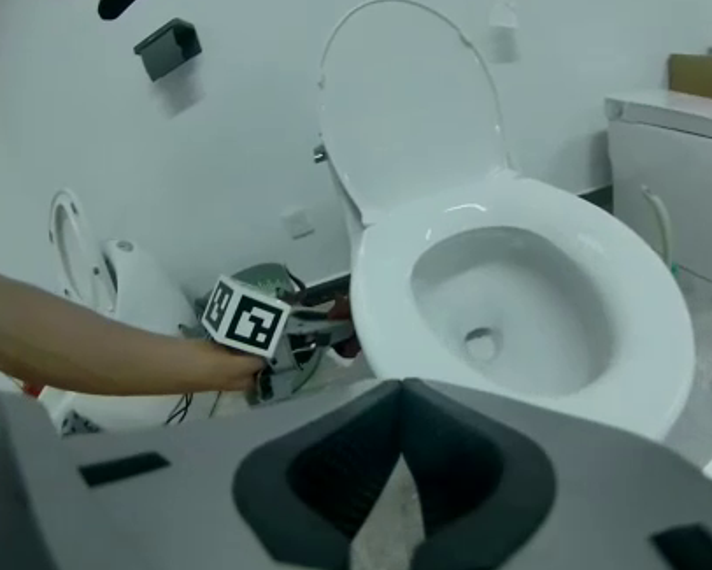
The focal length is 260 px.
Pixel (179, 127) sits 29.2 inches from the camera.
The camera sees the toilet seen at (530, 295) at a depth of 16.4 inches.
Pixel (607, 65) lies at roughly 20.2 inches from the camera.
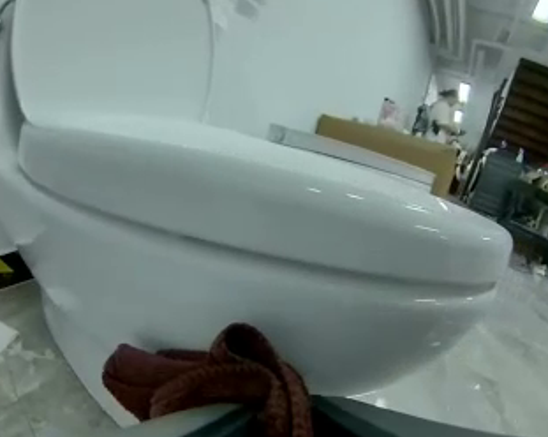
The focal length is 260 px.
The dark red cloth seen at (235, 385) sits 3.5 inches from the camera.
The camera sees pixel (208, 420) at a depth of 2.9 inches.
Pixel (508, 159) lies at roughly 125.7 inches from the camera.
